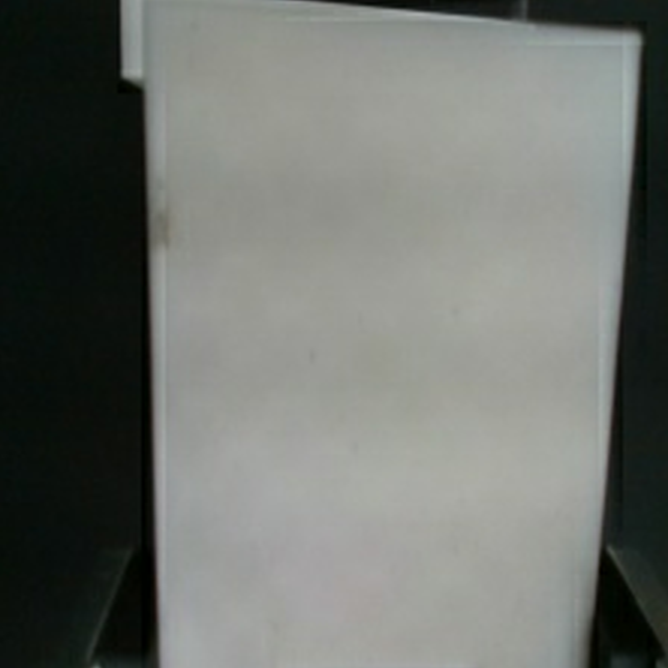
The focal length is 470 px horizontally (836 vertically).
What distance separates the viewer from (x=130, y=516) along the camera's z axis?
0.795ft

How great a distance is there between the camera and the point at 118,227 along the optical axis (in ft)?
0.746

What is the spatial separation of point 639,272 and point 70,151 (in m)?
0.279

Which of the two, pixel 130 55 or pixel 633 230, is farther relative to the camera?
pixel 633 230

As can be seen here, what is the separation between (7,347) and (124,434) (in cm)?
5.9

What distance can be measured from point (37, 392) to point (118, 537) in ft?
0.182

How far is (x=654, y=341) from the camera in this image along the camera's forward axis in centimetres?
24.4

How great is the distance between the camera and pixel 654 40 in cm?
22.9

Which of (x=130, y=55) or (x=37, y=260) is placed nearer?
(x=130, y=55)

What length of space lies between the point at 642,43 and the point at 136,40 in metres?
0.231

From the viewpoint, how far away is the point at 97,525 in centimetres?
24.2

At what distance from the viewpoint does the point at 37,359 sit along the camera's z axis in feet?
0.761

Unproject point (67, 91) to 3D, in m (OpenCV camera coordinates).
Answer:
(-0.122, -0.063, 0.220)

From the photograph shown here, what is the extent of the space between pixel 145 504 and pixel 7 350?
7.7 cm

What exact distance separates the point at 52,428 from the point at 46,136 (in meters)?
0.079

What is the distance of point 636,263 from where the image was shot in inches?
9.43

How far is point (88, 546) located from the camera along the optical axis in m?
0.243

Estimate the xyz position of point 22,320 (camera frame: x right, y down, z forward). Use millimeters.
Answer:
(-149, -4, 230)

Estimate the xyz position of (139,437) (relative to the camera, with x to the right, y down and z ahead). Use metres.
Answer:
(-0.097, 0.029, 0.238)

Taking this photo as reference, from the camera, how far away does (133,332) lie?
23.3 centimetres
